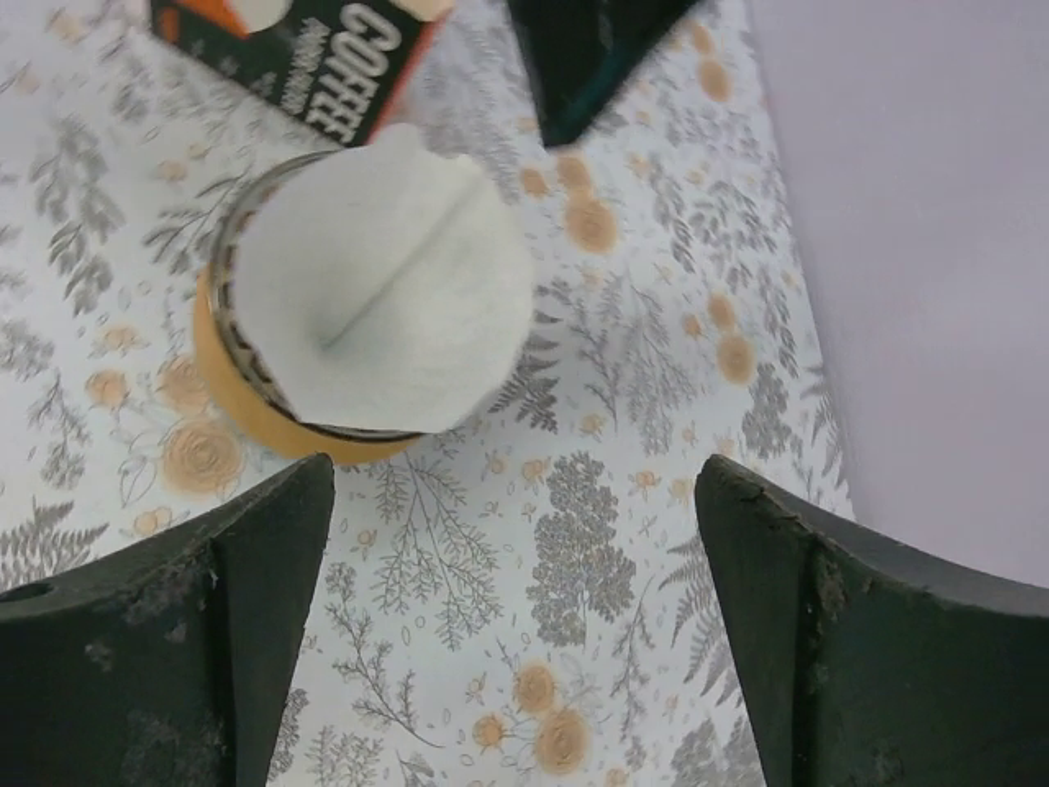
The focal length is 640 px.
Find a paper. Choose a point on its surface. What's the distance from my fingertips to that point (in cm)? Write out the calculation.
Where the fingertips would meet: at (512, 471), depth ≈ 14.9 cm
Paper: at (384, 279), depth ≈ 26.8 cm
Forward = object depth - fingertip depth = 26.8 - 14.9 = 11.9 cm
Right of the fingertips ≈ -5.5 cm
Down from the fingertips ≈ -6.6 cm
Total distance = sqrt(forward^2 + right^2 + down^2) = sqrt(11.9^2 + (-5.5)^2 + (-6.6)^2) = 14.7 cm
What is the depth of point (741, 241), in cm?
57.1
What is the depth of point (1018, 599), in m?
0.07
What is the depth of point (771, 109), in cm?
61.8
